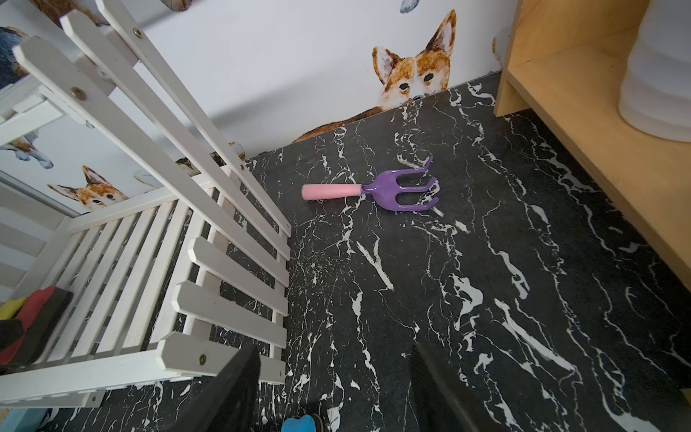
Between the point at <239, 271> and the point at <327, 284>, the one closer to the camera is the point at <239, 271>.
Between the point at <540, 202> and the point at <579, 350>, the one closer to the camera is the point at <579, 350>.
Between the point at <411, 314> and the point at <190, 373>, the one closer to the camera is the point at <190, 373>.
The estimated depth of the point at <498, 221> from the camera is 29.9 centimetres.
